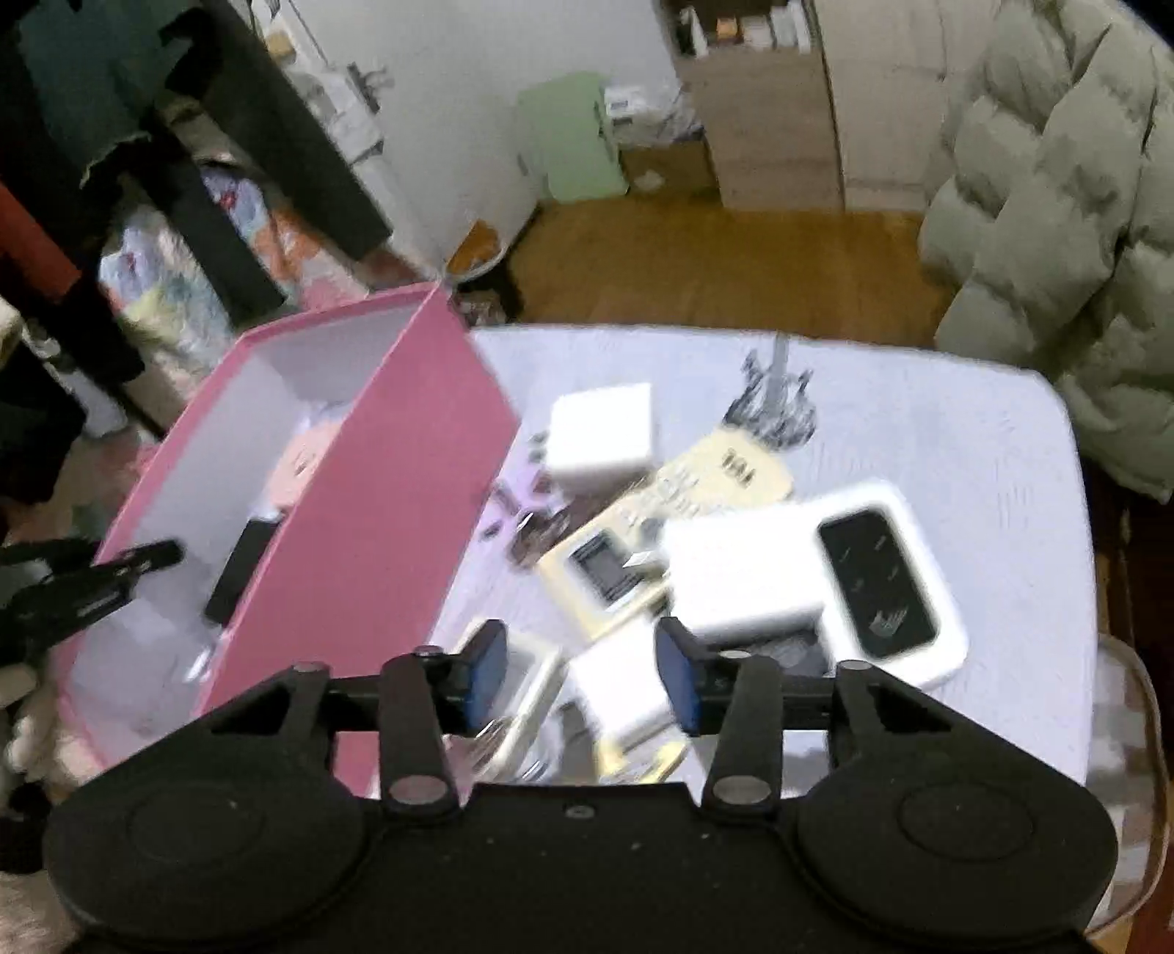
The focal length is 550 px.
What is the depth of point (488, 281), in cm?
155.2
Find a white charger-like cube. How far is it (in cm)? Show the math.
Pixel: (601, 442)
Edge pixels: (546, 447), (654, 434)
Span in the image = √((654 − 546)² + (447 − 434)²) = 109 px
Physical span ≈ 5.5 cm
Distance from the camera = focal length × physical span ÷ span in the image = 550 × 5.5 ÷ 109 = 27.8 cm
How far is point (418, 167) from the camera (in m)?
1.50
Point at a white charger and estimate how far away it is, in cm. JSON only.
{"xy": [845, 564], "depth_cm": 20.7}
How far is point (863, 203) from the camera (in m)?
1.47
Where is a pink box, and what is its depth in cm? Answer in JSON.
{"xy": [348, 588], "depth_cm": 21.7}
